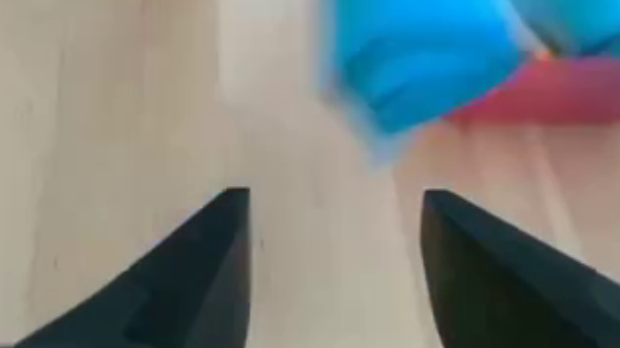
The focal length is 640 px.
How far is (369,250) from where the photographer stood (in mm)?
337

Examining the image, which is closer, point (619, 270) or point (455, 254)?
point (455, 254)

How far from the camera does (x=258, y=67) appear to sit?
385 millimetres

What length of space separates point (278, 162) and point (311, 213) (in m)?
0.04

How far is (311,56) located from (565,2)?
0.483ft

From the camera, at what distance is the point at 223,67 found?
38.2 cm

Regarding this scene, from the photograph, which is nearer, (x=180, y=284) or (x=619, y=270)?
(x=180, y=284)

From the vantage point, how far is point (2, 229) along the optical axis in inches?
12.32

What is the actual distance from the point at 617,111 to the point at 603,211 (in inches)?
2.42

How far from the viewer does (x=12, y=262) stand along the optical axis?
0.31 m

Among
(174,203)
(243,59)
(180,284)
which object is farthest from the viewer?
(243,59)

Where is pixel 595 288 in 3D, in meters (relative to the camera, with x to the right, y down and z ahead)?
(0.032, 0.013, 0.074)

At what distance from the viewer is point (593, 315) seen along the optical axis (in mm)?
68

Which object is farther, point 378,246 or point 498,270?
point 378,246

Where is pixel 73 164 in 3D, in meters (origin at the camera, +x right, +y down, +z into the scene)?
(-0.127, -0.005, 0.336)

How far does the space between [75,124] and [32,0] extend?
102 mm

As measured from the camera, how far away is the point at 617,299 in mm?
72

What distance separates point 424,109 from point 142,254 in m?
0.11

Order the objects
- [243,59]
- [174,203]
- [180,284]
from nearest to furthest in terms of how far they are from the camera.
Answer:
[180,284] → [174,203] → [243,59]

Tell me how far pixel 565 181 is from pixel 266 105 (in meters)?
0.18

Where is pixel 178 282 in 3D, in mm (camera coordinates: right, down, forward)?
(-15, 12, 74)

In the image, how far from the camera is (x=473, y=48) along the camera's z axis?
16.4cm

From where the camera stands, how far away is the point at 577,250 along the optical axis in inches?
13.99
